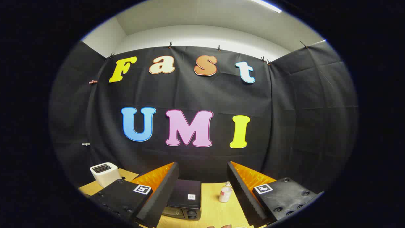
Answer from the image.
The point at (243, 140) appears at a camera distance of 837 millimeters.
The pink label at (225, 192) appears at a camera distance of 385 millimeters.
The point at (257, 66) appears at a camera distance of 967 millimeters.
The point at (220, 170) appears at a camera distance of 777 millimeters.
The point at (160, 161) appears at a camera distance of 731 millimeters.
The point at (163, 91) appears at a camera distance of 802 millimeters.
Of the point at (137, 136) and the point at (256, 121), the one nearer the lens is the point at (137, 136).
